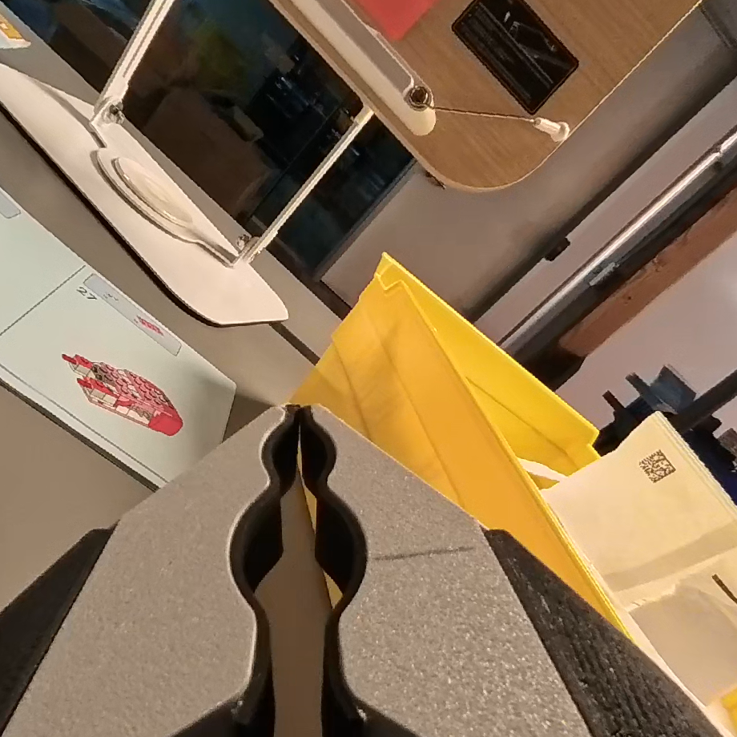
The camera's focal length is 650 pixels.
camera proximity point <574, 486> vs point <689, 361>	point <574, 486>
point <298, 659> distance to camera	8 inches
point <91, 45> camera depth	107 inches
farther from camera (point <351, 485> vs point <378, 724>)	point <351, 485>
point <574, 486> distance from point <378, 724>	10 inches
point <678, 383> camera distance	96 inches
